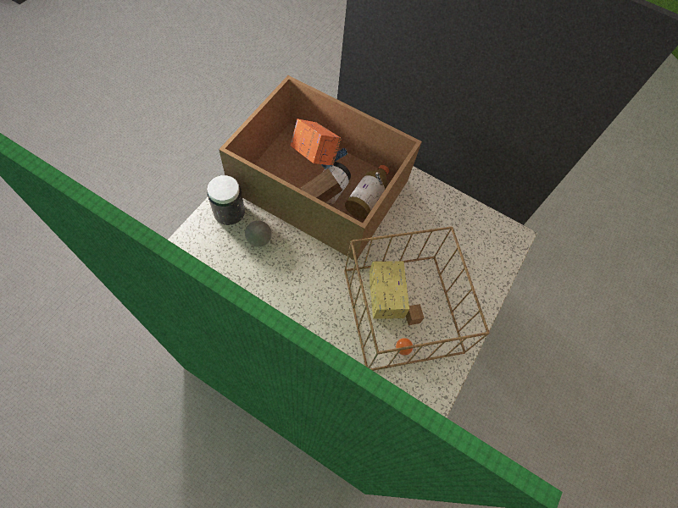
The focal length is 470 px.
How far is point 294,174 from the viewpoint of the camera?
130.2 centimetres

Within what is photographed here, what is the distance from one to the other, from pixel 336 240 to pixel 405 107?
669 millimetres

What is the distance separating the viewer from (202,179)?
86.83 inches

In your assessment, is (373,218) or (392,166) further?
(392,166)

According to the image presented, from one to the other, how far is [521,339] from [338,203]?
1.16m

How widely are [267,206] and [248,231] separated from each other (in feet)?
0.34

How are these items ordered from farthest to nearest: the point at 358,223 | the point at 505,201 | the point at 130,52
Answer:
the point at 130,52, the point at 505,201, the point at 358,223

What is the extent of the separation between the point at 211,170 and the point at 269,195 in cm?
118.2

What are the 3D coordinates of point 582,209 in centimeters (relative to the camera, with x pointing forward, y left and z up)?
(229.9, -119.9, 21.9)

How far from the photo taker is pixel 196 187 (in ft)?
7.16

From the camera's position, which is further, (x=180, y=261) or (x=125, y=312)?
(x=125, y=312)

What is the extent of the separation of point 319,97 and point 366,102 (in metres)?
0.48

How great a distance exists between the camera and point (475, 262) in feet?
4.02

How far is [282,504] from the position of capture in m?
1.63

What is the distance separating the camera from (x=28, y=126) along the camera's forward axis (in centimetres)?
226.3

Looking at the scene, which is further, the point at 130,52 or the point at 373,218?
the point at 130,52

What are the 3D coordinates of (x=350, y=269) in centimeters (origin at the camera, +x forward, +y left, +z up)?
(118.1, -2.9, -4.0)

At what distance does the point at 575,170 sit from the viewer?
94.72 inches

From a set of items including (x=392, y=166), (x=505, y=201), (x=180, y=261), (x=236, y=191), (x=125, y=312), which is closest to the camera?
(x=180, y=261)

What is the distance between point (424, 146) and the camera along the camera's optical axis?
66.12 inches

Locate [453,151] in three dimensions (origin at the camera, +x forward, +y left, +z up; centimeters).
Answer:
(161.9, -39.8, 35.7)

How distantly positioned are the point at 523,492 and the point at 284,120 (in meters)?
1.14

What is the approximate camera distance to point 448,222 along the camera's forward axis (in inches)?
50.21
